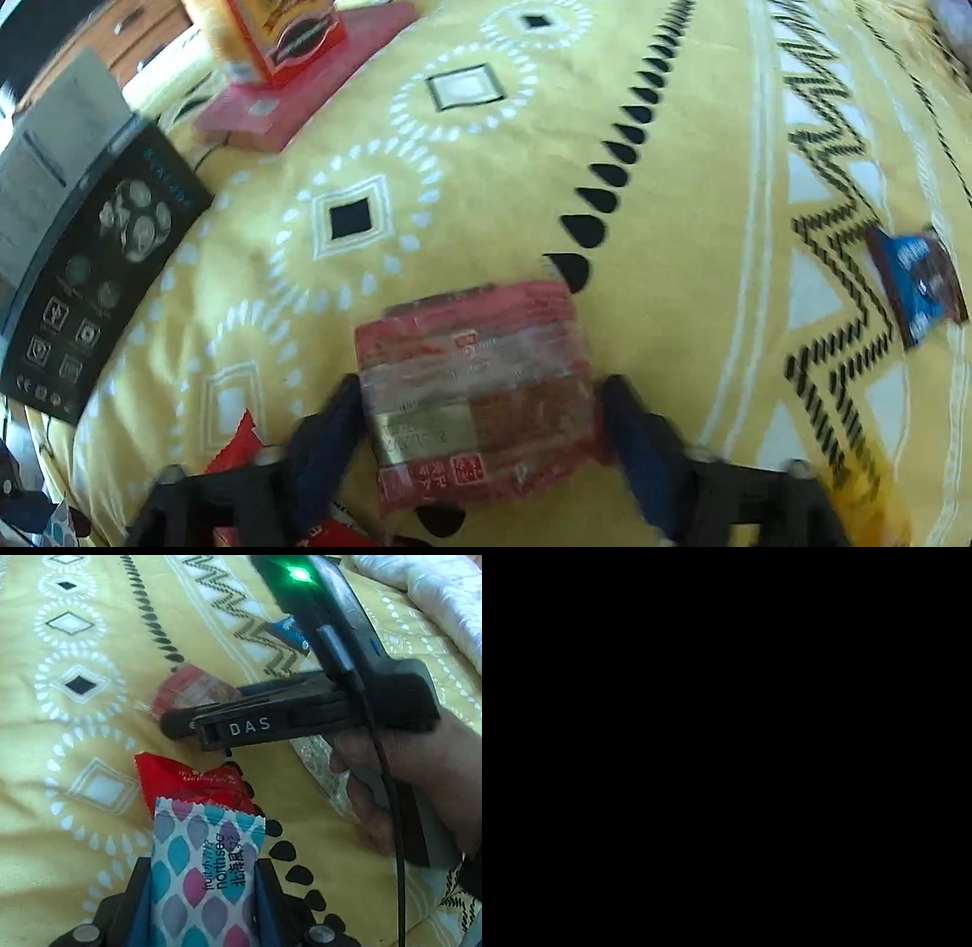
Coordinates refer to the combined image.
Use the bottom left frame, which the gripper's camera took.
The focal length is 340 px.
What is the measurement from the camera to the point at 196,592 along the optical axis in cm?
42.9

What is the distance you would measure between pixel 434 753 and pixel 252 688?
13.5 centimetres

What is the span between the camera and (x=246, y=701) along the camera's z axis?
18.1 cm

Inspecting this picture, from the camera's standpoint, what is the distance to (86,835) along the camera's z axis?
163 millimetres

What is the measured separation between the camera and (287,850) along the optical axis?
7.94 inches

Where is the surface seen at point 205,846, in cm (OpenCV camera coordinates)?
(-1.1, 3.1, 10.7)

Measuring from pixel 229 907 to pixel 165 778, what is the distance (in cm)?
10.7

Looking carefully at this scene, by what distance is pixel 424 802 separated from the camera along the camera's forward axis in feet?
0.58

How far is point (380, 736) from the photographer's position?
0.528 ft

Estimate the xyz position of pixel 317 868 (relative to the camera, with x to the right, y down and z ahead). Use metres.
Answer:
(0.049, 0.071, 0.197)

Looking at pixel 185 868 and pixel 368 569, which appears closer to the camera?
pixel 185 868

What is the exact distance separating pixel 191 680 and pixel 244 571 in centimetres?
39.7

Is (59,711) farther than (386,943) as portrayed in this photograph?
Yes

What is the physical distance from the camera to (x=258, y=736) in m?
0.17

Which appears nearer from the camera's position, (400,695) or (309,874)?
(400,695)

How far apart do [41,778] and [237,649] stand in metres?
0.25

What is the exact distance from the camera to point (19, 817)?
153 mm
